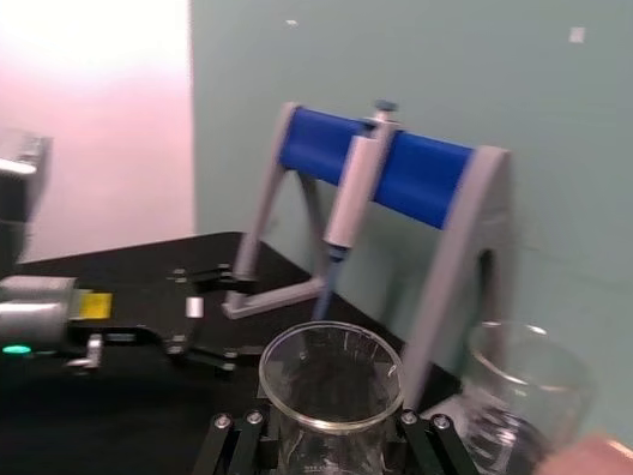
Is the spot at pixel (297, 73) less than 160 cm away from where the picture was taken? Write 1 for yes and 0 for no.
1
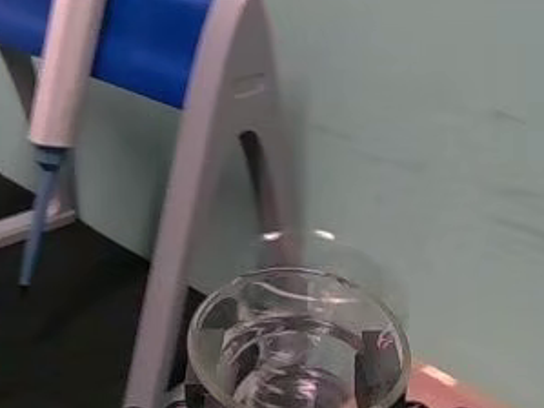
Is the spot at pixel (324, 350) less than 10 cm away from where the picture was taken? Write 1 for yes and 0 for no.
0
